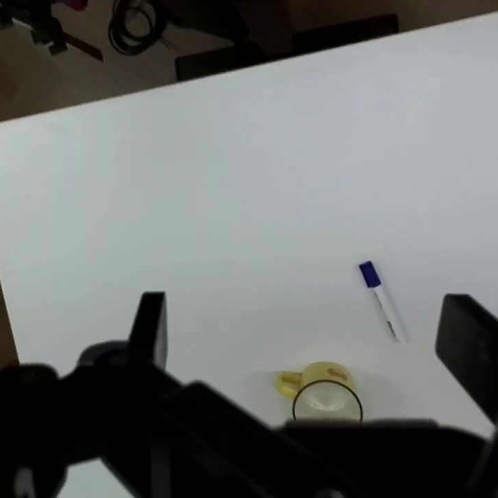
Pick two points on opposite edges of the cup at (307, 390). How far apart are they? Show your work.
True span ≈ 11.2 cm
Endpoints: (277, 390), (355, 391)
Span in the image = √((355 - 277)² + (391 - 390)²) = 78 px
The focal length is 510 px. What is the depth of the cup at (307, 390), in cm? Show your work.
Distance = focal length × true span / span in the image = 510 × 11.2 / 78 = 73.2 cm
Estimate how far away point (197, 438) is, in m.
0.085
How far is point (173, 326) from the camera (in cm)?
83.1
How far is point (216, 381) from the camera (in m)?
0.832
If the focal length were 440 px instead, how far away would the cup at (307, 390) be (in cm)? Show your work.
Distance = focal length × true span / span in the image = 440 × 11.2 / 78 = 63.2 cm
